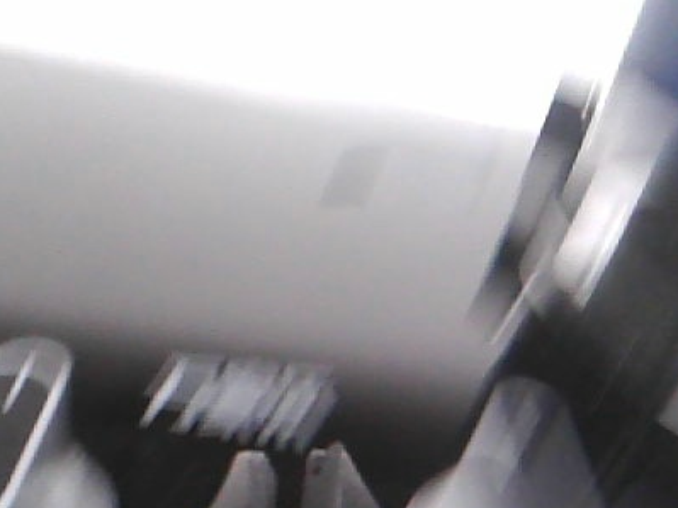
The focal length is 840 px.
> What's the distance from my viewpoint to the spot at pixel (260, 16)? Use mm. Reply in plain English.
The spot at pixel (260, 16) lies at roughly 558mm from the camera.
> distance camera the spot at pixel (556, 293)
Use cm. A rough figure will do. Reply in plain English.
From the viewpoint of this photo, the spot at pixel (556, 293) is 34cm away.
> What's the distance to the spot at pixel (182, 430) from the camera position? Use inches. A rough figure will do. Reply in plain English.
Seen from the camera, the spot at pixel (182, 430) lies at a depth of 9in.
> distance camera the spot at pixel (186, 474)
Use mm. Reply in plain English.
Seen from the camera, the spot at pixel (186, 474) lies at a depth of 208mm.
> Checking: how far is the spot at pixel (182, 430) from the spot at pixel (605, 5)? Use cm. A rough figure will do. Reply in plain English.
In the real scene, the spot at pixel (182, 430) and the spot at pixel (605, 5) are separated by 47cm, point to point.
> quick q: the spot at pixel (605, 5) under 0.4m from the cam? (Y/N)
N
